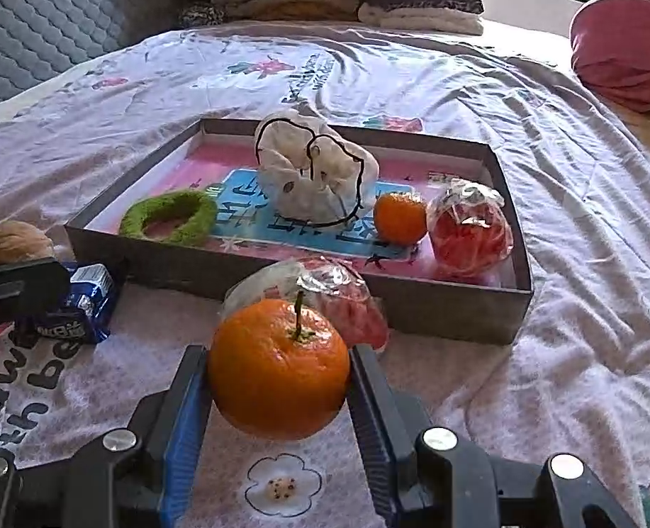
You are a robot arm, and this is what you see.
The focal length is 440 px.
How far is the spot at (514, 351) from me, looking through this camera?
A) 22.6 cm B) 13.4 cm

A

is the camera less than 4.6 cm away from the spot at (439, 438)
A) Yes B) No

B

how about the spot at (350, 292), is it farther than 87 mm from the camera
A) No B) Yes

B

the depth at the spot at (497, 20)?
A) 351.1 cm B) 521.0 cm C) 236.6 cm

C

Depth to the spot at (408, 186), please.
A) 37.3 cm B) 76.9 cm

A

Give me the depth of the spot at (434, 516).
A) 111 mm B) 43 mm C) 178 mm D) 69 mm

D

